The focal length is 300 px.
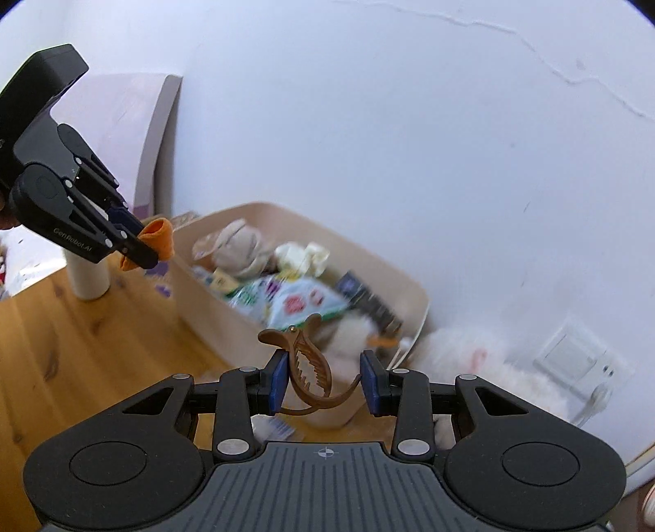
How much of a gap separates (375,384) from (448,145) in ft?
1.055

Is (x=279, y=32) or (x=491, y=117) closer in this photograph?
(x=491, y=117)

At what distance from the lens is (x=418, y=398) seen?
0.077 meters

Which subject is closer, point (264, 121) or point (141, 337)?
point (141, 337)

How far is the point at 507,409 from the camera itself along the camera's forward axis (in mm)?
69

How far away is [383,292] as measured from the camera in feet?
1.330

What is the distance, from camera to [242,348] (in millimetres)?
293

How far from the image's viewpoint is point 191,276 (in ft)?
0.931

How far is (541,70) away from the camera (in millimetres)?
207

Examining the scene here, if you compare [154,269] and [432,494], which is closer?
[432,494]

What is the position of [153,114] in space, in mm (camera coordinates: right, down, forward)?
(-342, -346, 471)

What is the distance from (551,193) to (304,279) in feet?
0.978

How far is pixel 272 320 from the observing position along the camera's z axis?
10.32 inches

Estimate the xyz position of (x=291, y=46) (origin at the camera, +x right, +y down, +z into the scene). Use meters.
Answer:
(-0.049, -0.357, 0.348)

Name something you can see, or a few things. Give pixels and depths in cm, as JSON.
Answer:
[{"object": "wall socket", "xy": [573, 360], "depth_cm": 31.4}, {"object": "white wall", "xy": [409, 143], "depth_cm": 33.9}]

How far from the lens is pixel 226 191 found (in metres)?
0.538

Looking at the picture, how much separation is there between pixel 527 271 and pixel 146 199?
721 mm

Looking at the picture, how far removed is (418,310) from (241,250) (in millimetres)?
225
